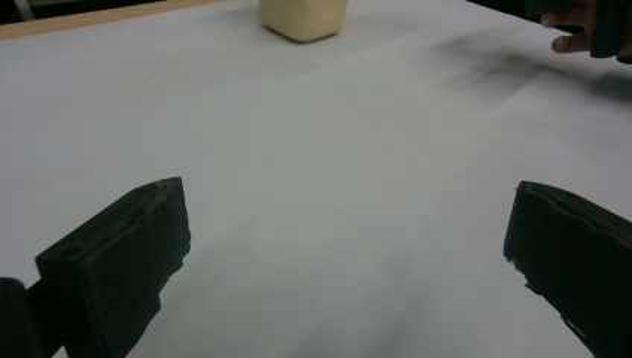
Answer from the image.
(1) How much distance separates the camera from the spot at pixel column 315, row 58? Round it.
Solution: 34 centimetres.
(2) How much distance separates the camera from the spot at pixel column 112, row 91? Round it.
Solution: 26 centimetres.
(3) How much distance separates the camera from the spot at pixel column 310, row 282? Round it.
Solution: 16 centimetres.
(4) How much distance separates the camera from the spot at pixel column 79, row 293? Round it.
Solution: 6 centimetres.
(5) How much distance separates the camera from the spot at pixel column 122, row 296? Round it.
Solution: 6 centimetres.
